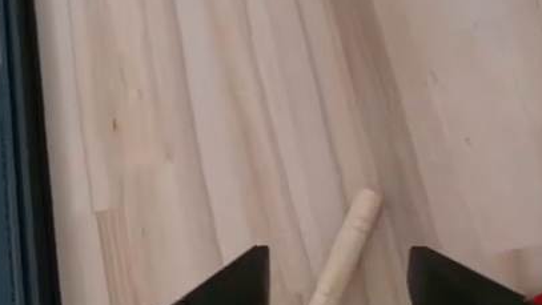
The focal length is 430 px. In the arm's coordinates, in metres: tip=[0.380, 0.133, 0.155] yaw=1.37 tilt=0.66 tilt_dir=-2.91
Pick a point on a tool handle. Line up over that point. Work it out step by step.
Tool handle: pixel (357, 225)
Going straight down, the gripper lands at: (404, 287)
Gap right in the picture ≈ -0.025 m
Gap up in the picture ≈ 0.036 m
Picture right, in the arm's axes = (cos(yaw), sin(yaw)) = (cos(1.37), sin(1.37)) = (0.199, 0.980)
Picture up, in the arm's axes = (-sin(yaw), cos(yaw)) = (-0.980, 0.199)
Move = gap right × picture right + gap up × picture up = -0.025 × (0.199, 0.980) + 0.036 × (-0.980, 0.199) = (-0.040, -0.017) m
New position = tip + move = (0.380, 0.133) + (-0.040, -0.017) = (0.340, 0.116) m
Length of the move = √((-0.040)² + (-0.017)²) = 0.043 m
Lined up already (within 0.02 m)? 0.043 ≥ 0.02, so no
